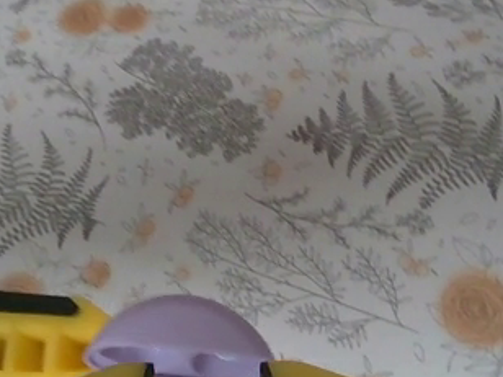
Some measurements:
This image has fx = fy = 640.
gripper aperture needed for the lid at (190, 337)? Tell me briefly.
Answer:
Around 19 mm, I'd say.
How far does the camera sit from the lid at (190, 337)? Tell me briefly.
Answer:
About 150 mm.
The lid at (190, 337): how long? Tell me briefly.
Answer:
I make the lid at (190, 337) about 40 mm.
